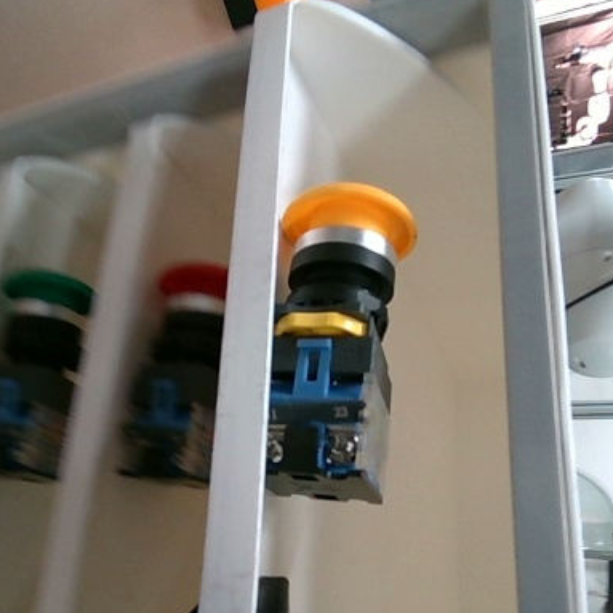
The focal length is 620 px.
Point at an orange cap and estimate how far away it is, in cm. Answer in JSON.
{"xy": [359, 205], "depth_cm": 17.1}
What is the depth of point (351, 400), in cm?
15.3
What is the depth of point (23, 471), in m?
0.22
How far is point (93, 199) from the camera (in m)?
0.27
